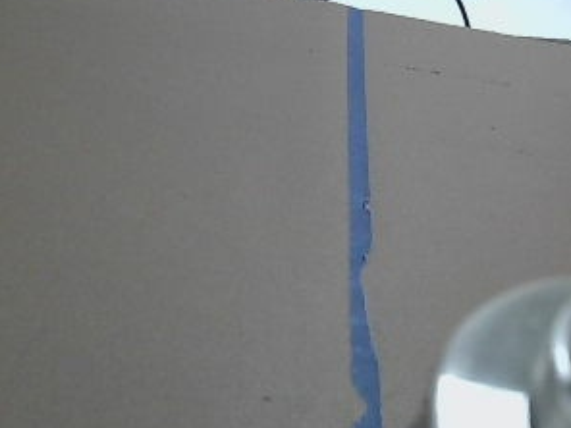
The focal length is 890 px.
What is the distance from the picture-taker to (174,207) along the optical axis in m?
0.379

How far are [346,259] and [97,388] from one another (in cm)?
11.7

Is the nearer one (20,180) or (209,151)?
(20,180)

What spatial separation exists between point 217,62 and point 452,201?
0.516 feet

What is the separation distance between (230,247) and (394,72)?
201 mm

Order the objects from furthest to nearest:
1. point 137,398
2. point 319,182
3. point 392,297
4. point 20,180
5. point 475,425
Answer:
point 319,182 > point 20,180 > point 392,297 > point 137,398 > point 475,425

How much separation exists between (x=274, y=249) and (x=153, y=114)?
0.112 meters

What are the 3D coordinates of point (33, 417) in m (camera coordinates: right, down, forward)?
(-0.075, 0.062, 0.282)

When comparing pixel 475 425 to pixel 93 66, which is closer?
pixel 475 425

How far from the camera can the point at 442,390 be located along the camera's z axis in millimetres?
145

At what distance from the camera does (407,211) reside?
0.402m

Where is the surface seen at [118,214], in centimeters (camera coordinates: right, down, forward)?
(-6.6, 0.0, 36.9)

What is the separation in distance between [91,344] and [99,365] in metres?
0.010

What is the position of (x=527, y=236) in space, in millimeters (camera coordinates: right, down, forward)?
(111, 10, 401)

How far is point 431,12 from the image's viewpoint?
2.865 ft

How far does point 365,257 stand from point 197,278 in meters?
0.071

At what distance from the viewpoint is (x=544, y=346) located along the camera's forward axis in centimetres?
14.6

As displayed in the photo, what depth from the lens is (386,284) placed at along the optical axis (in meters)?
0.358

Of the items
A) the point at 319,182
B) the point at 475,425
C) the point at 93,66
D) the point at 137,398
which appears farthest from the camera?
the point at 93,66

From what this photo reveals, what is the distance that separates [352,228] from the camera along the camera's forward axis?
38.5 cm

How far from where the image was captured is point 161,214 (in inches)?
14.69

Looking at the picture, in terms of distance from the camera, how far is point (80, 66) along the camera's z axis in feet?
1.528

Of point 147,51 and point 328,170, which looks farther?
point 147,51
